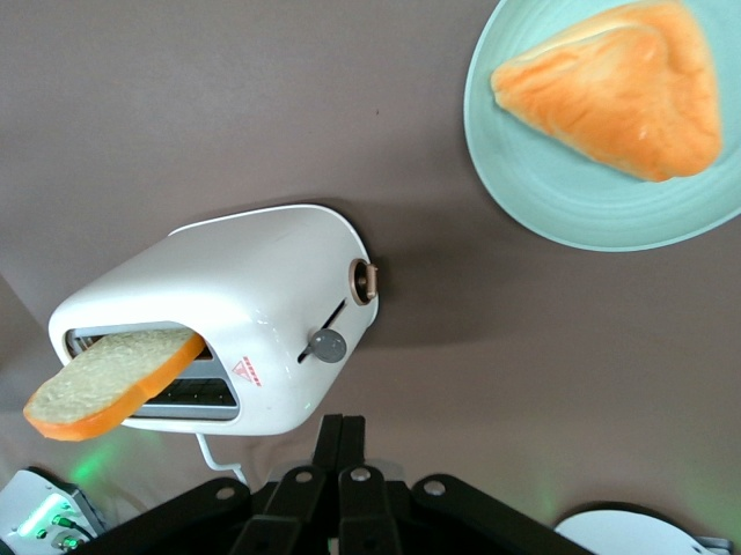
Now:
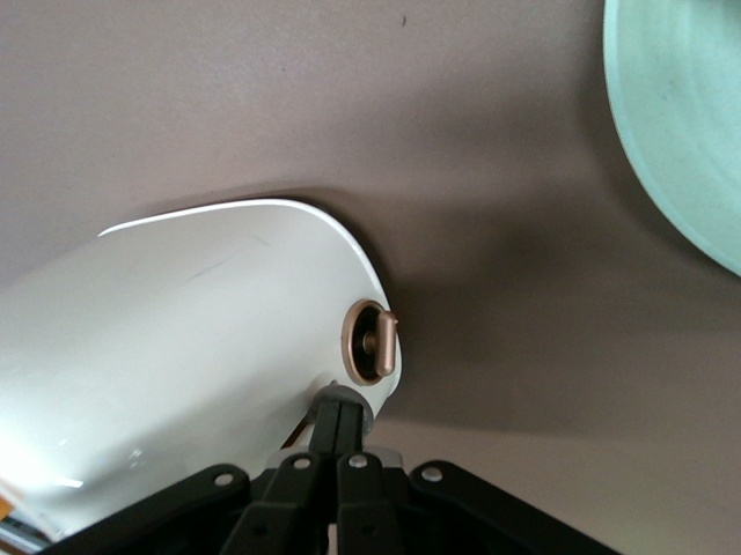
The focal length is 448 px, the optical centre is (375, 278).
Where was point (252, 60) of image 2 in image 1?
[291, 127]
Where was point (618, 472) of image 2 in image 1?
[508, 361]
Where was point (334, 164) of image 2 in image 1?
[337, 185]
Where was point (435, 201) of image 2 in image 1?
[395, 204]
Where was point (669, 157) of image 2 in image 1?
[500, 179]
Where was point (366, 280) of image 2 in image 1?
[358, 248]
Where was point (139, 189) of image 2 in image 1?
[203, 202]
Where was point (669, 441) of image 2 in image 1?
[530, 335]
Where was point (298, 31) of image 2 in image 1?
[319, 114]
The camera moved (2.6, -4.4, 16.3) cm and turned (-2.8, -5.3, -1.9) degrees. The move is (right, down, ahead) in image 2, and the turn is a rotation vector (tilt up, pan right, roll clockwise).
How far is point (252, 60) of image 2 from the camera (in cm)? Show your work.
Same point in image 1: (291, 127)
Lens distortion: small
Without the rotation = (291, 127) rotated by (2.8, 5.3, 1.9) degrees = (338, 102)
Parallax in x = 338 - 252 = 86 px
Pixels from centre = 338 - 375 = -37 px
Depth = (focal length · move right - pixels from centre · move ahead) / parallax = (448 · 2.6 - (-37) · 16.3) / 86 = (1164.8 - (-603.1)) / 86 = 1767.9 / 86 = 20.6 cm
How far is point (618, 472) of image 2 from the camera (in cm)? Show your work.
Same point in image 1: (508, 361)
Lens distortion: small
Without the rotation = (508, 361) rotated by (2.8, 5.3, 1.9) degrees = (551, 346)
Parallax in y = 346 - 472 = -126 px
Pixels from centre = 346 - 278 = 68 px
Depth = (focal length · move down - pixels from centre · move ahead) / parallax = (448 · (-4.4) - 68 · 16.3) / (-126) = (-1971.2 - 1108.4) / (-126) = -3079.6 / (-126) = 24.4 cm
